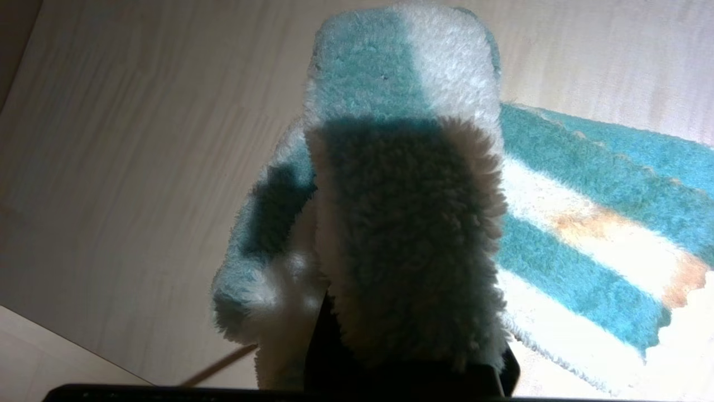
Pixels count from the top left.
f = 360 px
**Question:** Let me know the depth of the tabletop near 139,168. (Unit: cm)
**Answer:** Roughly 26 cm.

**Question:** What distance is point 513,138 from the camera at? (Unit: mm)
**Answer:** 214 mm from the camera.

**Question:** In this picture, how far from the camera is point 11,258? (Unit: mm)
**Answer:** Its depth is about 269 mm.

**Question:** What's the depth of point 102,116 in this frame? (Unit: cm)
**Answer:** It's about 26 cm away.

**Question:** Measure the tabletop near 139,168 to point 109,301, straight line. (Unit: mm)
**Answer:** Somewhere around 97 mm.

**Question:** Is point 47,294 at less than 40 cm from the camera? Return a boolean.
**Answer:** True

